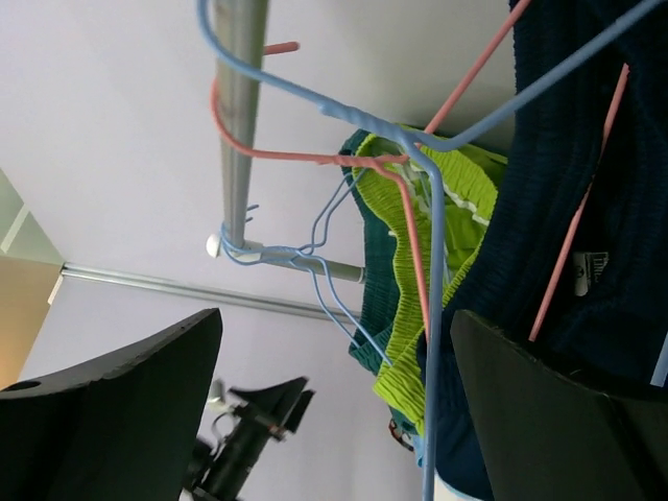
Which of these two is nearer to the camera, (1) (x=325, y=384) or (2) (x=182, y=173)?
(2) (x=182, y=173)

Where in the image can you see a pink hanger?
[412,231]

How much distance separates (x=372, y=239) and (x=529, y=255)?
0.240 m

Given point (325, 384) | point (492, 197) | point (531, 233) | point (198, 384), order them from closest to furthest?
point (198, 384) → point (531, 233) → point (492, 197) → point (325, 384)

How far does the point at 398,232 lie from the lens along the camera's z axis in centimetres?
41.6

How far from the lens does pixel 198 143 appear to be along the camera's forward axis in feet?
1.878

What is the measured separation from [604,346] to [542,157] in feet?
0.410

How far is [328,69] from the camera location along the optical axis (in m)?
0.456

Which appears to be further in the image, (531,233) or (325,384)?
(325,384)

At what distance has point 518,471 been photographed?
0.274 feet

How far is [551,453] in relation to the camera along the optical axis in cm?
7.1

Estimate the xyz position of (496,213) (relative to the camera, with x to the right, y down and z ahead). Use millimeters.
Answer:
(102, -25, 263)

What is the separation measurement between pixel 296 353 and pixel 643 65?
0.920 metres

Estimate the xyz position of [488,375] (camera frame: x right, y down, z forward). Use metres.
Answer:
(0.035, 0.029, 0.096)

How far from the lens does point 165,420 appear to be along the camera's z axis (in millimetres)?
85

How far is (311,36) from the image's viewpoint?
16.58 inches

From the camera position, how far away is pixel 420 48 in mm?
427

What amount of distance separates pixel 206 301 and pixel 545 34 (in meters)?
0.917
